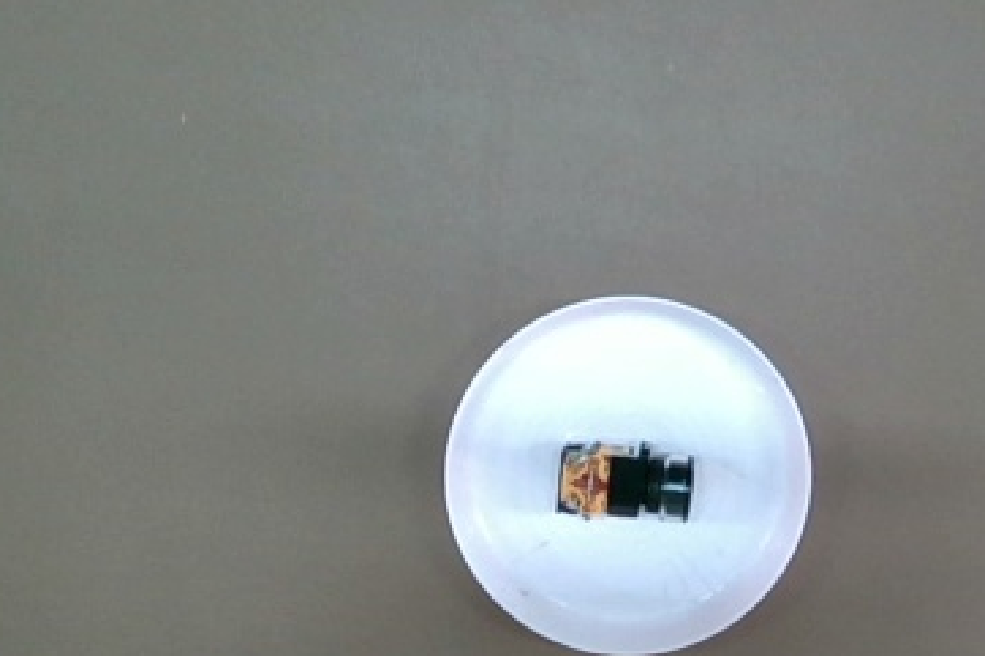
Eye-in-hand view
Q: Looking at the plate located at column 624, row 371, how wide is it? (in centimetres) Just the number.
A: 18.6
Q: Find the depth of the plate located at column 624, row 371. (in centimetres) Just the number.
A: 54.3
